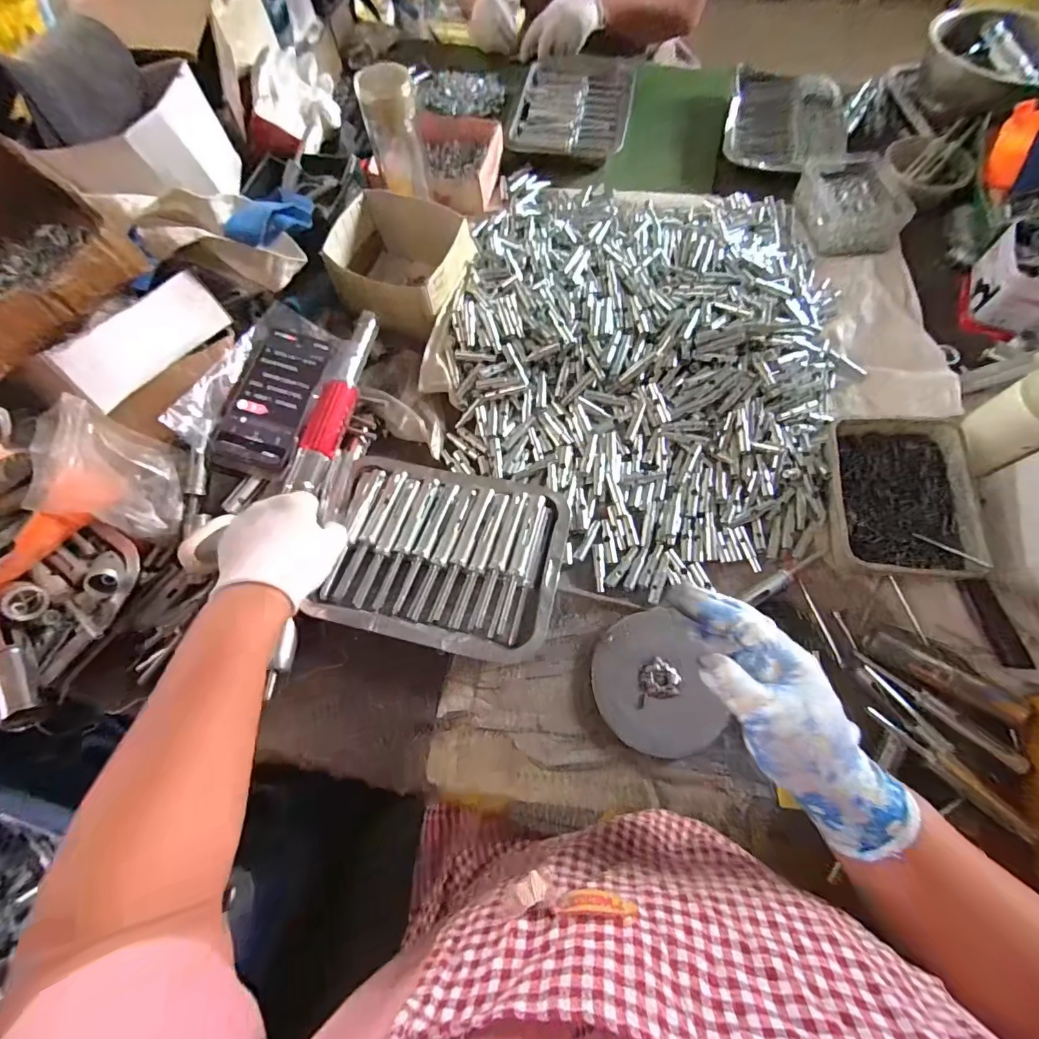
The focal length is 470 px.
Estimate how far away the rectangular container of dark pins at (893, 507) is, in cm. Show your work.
Edge pixels: (828, 507), (980, 507)
True size: about 16.1 cm
Size in pixels = 980 - 828 = 152 px
Distance from the camera = focal length * true size / size in pixels = 470 * 16.1 / 152 = 49.8 cm
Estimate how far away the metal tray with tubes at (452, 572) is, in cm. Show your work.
Edge pixels: (336, 521), (560, 577)
True size: about 23.7 cm
Size in pixels = sqrt((560 - 336)^2 + (577 - 521)^2) = 231 px
Distance from the camera = focal length * true size / size in pixels = 470 * 23.7 / 231 = 48.2 cm
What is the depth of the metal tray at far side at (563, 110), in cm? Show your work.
Edge pixels: (513, 112), (629, 112)
True size: about 19.3 cm
Size in pixels = 629 - 513 = 116 px
Distance from the camera = focal length * true size / size in pixels = 470 * 19.3 / 116 = 78.2 cm
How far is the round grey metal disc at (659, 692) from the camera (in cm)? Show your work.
Edge pixels: (632, 613), (680, 759)
True size: about 14.4 cm
Size in pixels = sqrt((680 - 632)^2 + (759 - 613)^2) = 154 px
Distance from the camera = focal length * true size / size in pixels = 470 * 14.4 / 154 = 43.9 cm
